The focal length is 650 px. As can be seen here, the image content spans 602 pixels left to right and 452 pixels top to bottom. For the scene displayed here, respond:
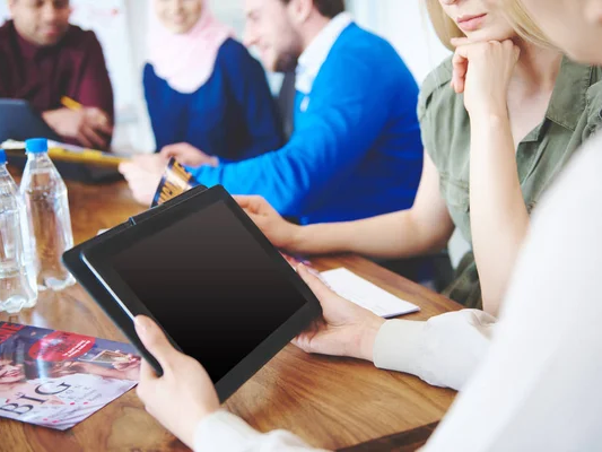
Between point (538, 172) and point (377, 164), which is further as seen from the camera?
point (377, 164)

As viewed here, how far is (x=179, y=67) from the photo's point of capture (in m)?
2.97

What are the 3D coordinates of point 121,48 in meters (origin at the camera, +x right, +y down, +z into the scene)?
(-0.83, -0.83, 3.03)

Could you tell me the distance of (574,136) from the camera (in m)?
1.05

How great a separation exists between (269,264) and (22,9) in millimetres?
2328

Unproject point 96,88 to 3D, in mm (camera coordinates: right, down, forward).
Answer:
(-892, -599, 2849)

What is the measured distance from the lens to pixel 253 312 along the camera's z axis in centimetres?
78

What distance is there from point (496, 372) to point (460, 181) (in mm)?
837

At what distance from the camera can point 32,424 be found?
0.69 meters

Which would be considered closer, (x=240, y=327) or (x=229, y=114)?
(x=240, y=327)

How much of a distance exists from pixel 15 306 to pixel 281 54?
1.47m

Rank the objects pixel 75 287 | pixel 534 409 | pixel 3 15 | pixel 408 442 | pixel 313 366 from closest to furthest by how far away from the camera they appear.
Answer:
pixel 534 409 → pixel 408 442 → pixel 313 366 → pixel 75 287 → pixel 3 15

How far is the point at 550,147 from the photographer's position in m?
1.13

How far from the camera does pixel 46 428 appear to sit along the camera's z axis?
685 mm

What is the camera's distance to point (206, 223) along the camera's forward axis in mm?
823

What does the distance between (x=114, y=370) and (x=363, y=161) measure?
3.82 ft

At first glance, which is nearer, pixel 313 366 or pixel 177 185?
pixel 313 366

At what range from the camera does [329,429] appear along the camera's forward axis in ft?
2.21

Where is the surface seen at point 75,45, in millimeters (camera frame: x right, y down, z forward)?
(-970, -774, 2807)

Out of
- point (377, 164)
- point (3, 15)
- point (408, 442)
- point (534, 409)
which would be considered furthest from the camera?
point (3, 15)

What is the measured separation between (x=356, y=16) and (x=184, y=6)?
31.8 inches

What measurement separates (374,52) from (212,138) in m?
1.23

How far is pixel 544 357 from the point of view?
42 centimetres
